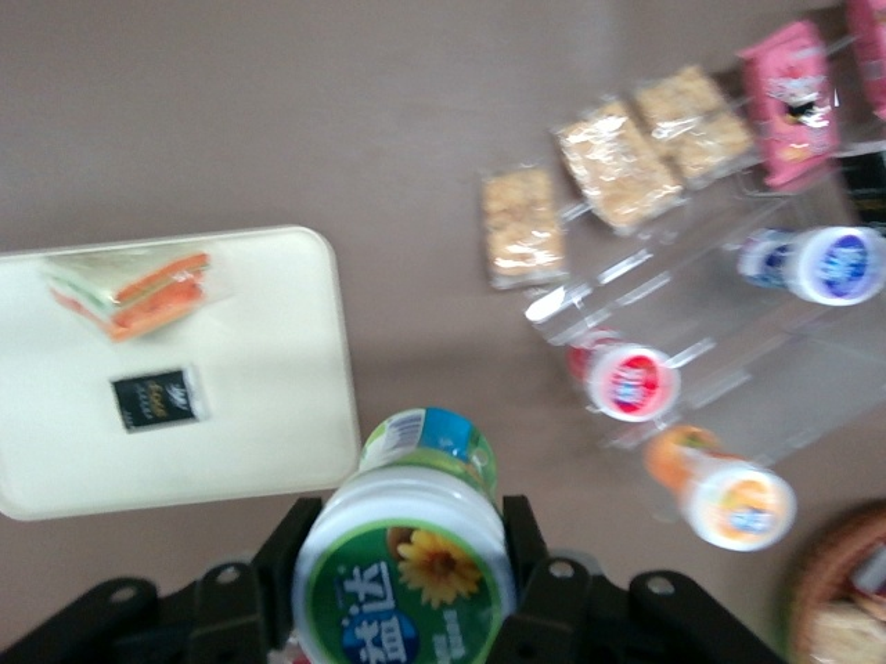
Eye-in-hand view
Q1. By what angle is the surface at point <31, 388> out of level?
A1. 1°

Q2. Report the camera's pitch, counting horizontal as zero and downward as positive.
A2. 79°

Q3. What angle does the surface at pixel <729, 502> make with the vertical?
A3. 88°

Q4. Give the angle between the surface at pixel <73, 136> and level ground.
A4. 0°

